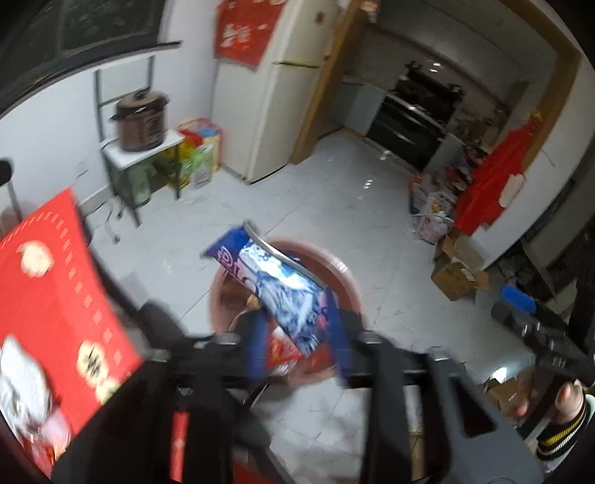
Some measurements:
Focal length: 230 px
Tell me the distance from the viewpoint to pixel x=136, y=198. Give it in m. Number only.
1.09
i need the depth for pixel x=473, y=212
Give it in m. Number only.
1.25
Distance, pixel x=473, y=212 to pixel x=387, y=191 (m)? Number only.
0.97
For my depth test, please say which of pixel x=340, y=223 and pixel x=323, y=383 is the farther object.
pixel x=340, y=223
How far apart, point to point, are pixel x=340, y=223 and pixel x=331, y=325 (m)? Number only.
1.53
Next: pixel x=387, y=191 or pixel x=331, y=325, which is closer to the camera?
pixel x=331, y=325
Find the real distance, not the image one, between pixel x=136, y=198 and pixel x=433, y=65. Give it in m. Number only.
3.52
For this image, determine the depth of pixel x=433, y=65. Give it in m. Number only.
1.94
